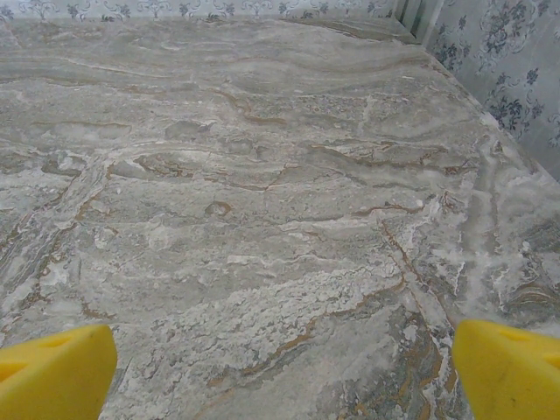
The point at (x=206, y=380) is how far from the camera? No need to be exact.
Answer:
14 cm
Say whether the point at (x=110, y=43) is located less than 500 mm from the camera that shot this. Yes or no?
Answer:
yes
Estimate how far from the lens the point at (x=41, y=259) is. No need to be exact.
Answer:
17 cm
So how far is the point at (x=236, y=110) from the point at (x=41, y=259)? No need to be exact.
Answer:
16 cm
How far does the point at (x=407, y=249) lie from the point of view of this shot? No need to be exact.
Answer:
19 cm
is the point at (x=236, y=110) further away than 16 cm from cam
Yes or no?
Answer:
yes
